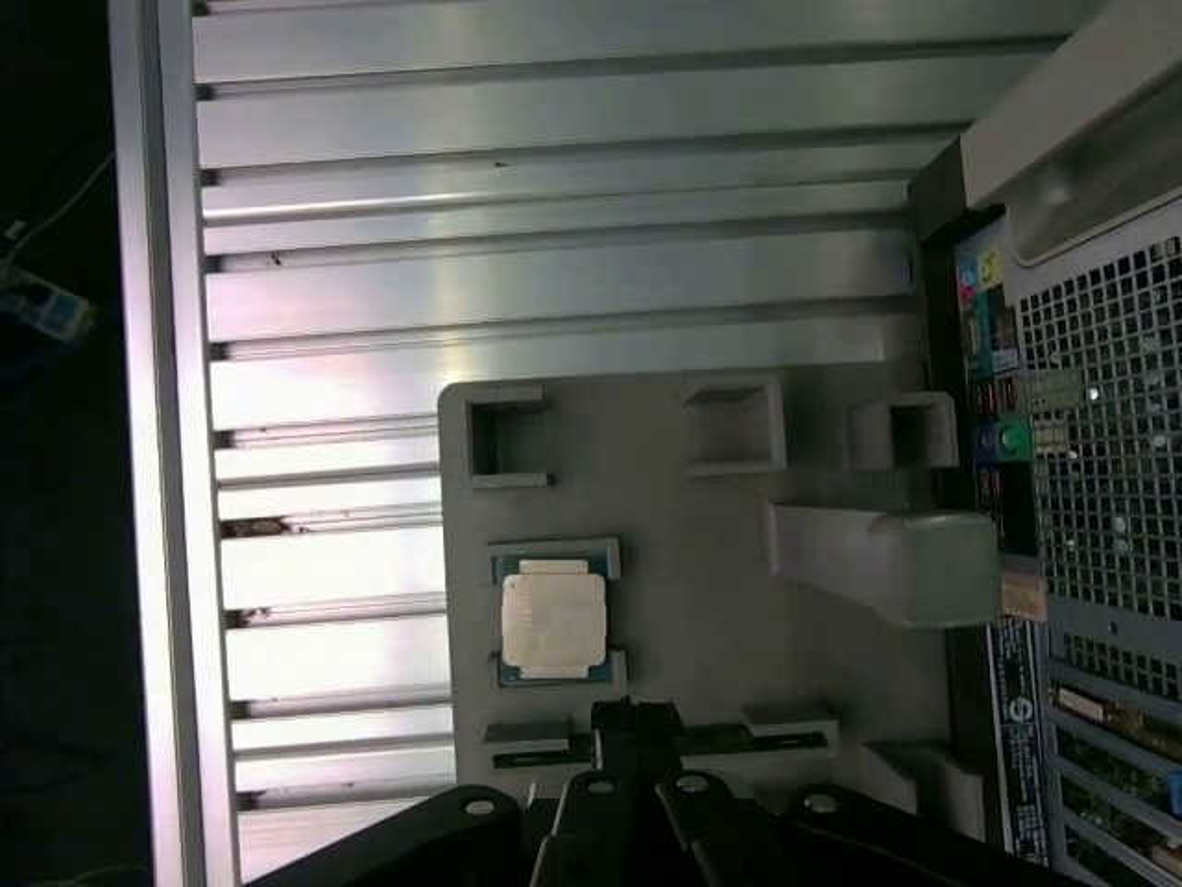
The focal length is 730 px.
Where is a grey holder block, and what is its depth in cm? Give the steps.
Location: (900, 429)
Opposite edges: (847, 434), (956, 428)
Apparent size = √((956 − 847)² + (434 − 428)²) = 109 px
True size ≈ 4.3 cm
Depth = focal length × true size / apparent size = 730 × 4.3 / 109 = 28.8 cm
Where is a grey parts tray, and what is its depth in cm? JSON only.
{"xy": [647, 475], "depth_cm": 32.0}
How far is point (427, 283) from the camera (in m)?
0.33
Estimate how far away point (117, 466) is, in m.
1.12
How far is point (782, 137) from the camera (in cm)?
33.7
